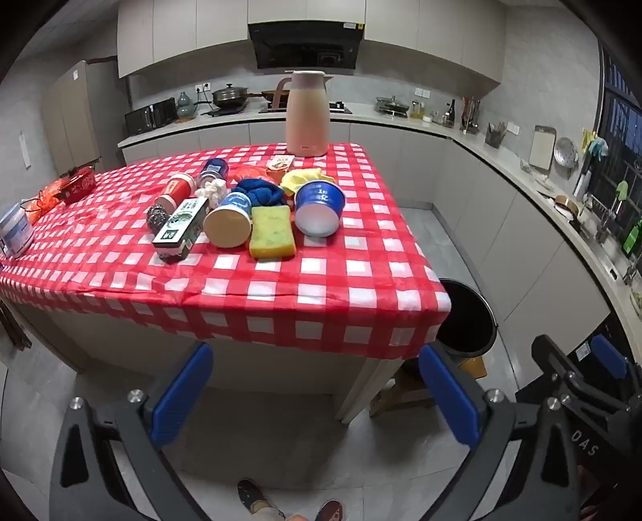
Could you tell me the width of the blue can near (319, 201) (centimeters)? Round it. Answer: Side to side, the width of the blue can near (319, 201) is about 7 cm.
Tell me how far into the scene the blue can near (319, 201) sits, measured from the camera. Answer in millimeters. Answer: In this image, the depth of the blue can near (319, 201) is roughly 339 mm.
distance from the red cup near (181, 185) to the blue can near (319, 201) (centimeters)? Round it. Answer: The blue can near (319, 201) lies at a distance from the red cup near (181, 185) of about 31 cm.
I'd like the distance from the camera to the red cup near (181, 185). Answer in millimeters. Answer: From the viewpoint of this photo, the red cup near (181, 185) is 431 mm away.
